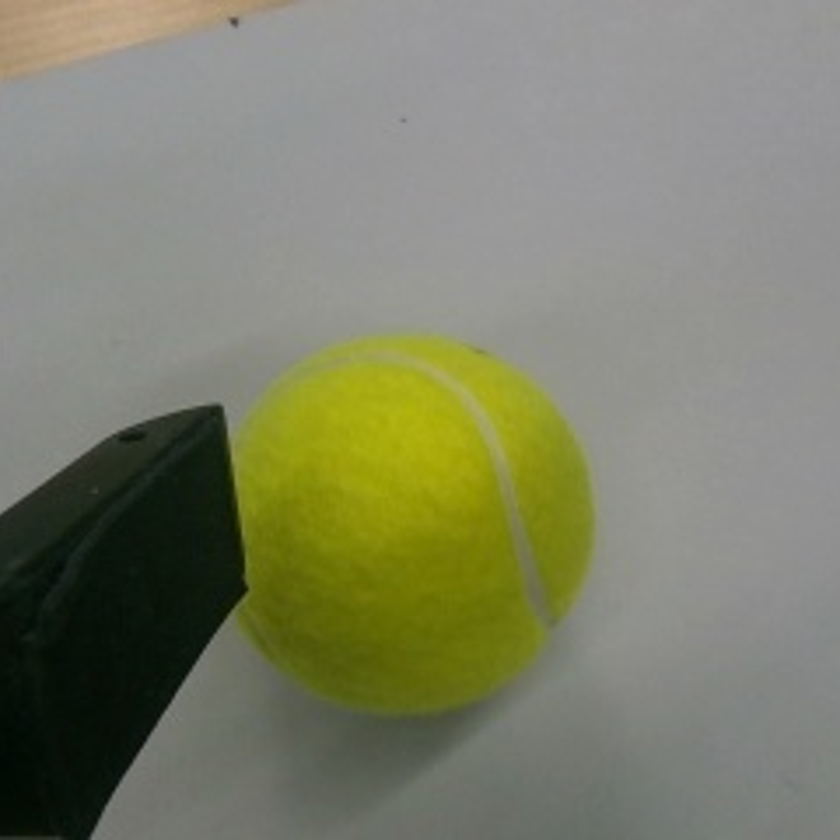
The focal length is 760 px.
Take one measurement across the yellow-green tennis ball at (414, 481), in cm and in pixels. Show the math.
Real span ~ 6.2 cm
Endpoints: (414, 337), (414, 712)
Span in pixels = 712 - 337 = 375 px
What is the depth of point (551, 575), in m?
0.12
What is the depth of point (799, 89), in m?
0.27
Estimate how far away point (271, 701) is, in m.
0.15
